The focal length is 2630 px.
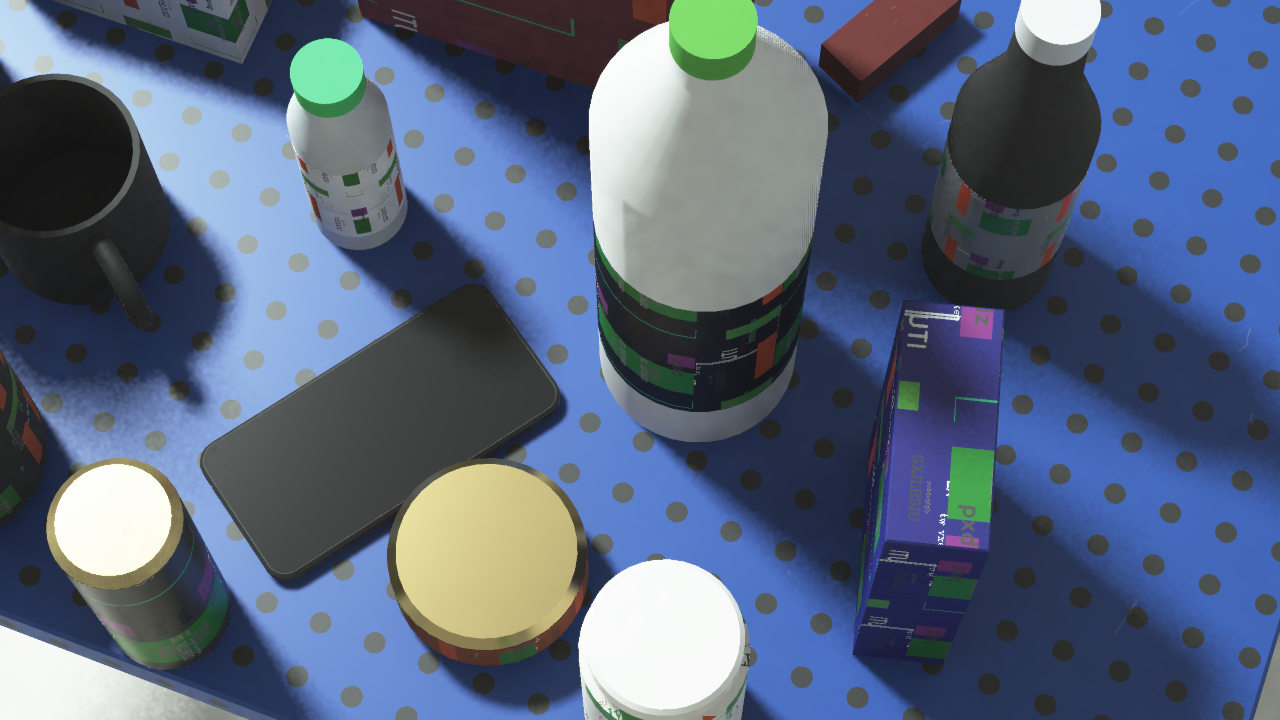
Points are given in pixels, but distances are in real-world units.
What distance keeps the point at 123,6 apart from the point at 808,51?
1.049 ft

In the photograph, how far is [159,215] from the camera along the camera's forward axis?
1183 millimetres

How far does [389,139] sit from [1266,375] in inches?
15.89

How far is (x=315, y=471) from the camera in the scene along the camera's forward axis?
1.155 m

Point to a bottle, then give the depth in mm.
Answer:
[345, 147], 1108 mm

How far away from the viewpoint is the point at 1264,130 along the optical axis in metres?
1.222

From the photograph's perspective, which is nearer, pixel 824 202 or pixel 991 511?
pixel 991 511

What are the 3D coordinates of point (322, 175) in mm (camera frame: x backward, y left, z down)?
(-1129, 136, -79)

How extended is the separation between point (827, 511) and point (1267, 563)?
0.192 m

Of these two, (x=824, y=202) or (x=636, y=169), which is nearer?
(x=636, y=169)

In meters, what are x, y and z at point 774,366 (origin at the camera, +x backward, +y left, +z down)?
(-1.116, -0.057, 0.003)

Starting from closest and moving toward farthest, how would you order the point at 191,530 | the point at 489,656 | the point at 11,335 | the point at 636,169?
the point at 636,169
the point at 191,530
the point at 489,656
the point at 11,335

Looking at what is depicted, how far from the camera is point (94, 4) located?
1.233 m

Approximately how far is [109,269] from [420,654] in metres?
0.212

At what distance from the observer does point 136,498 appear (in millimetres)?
1019

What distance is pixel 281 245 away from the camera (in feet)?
3.946

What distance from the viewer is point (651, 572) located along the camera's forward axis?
3.336 ft

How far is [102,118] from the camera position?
1177 mm

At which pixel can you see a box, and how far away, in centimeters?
[929, 481], 98.4 centimeters
